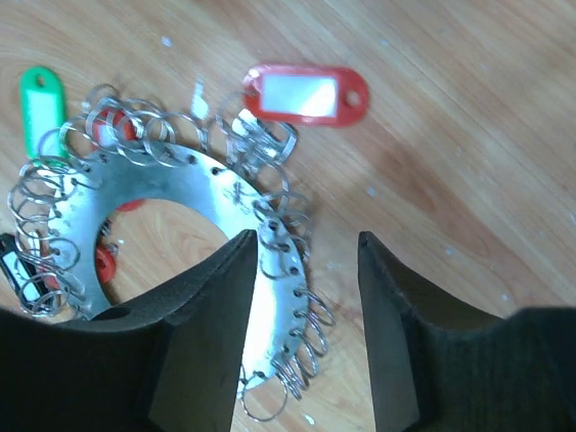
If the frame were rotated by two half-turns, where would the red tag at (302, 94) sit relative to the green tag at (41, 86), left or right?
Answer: Right
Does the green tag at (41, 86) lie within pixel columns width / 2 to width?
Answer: No
